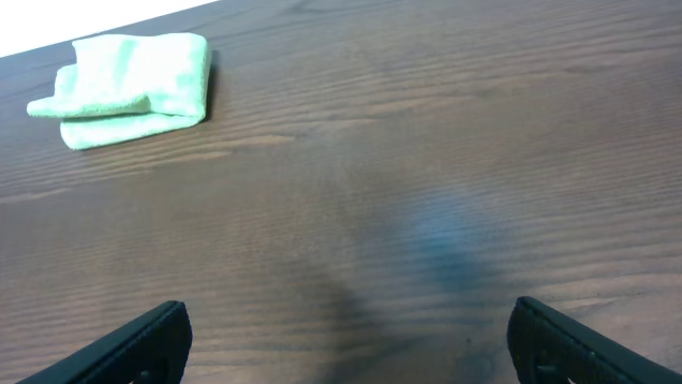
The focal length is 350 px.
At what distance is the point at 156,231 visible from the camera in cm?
27.6

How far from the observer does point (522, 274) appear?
7.91 inches

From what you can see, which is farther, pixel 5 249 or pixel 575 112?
pixel 5 249

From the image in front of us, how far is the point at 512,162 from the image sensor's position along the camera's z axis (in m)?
0.249

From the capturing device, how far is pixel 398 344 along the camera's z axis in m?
0.192

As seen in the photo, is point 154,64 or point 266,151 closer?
point 266,151

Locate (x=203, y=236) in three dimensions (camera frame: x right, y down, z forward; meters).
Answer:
(-0.104, 0.034, 0.264)

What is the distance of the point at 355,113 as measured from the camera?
1.025 feet

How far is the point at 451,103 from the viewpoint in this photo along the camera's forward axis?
0.296 m

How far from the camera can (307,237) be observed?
0.245 meters

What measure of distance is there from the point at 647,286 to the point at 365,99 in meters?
0.240

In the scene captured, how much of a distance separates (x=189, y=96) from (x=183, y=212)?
0.128 meters

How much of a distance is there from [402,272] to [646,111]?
0.219m

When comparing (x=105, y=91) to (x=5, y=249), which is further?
(x=105, y=91)

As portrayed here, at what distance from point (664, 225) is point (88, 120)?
481 mm

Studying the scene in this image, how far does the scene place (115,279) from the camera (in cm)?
25.6

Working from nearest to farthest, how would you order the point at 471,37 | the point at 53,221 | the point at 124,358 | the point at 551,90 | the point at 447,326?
1. the point at 124,358
2. the point at 447,326
3. the point at 551,90
4. the point at 53,221
5. the point at 471,37

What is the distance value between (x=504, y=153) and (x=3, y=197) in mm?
461

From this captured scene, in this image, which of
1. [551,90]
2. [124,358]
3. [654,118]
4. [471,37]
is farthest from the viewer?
[471,37]

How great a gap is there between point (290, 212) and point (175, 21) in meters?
0.426

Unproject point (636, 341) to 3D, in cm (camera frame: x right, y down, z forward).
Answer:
(14.7, 7.4, 17.1)

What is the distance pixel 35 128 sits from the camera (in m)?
0.410

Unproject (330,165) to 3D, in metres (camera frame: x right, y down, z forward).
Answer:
(-0.008, -0.021, 0.281)
